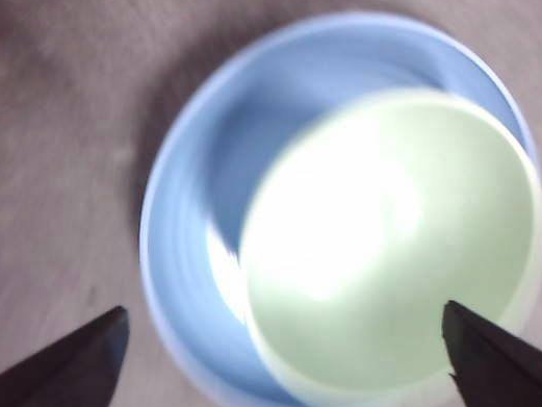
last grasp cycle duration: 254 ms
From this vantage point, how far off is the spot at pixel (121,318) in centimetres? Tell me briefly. Depth: 12.0 centimetres.
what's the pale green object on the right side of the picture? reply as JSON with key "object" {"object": "bowl"}
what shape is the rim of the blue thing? round
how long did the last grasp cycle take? The last grasp cycle took 254 ms.
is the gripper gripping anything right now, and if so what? nothing, fingers are open
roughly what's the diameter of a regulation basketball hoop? about 18 inches (46 cm)
